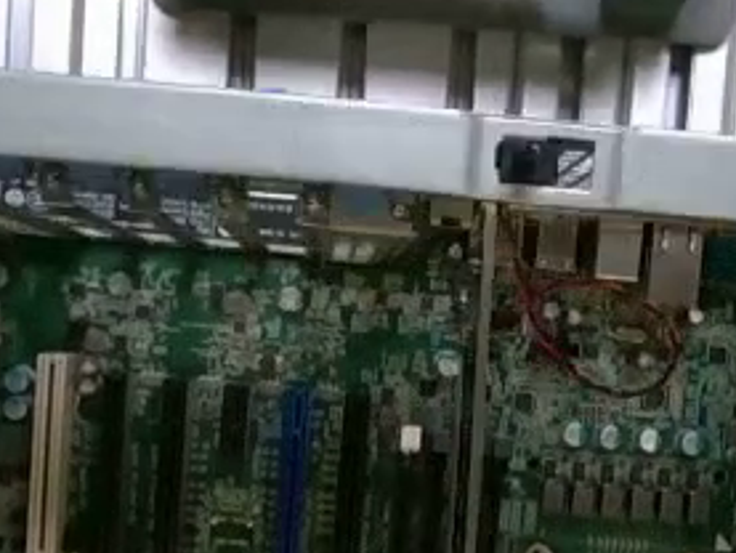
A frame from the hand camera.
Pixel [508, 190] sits 213 millimeters from the camera.
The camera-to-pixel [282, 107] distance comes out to 210 millimeters.
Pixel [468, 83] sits 385 millimeters from the camera.
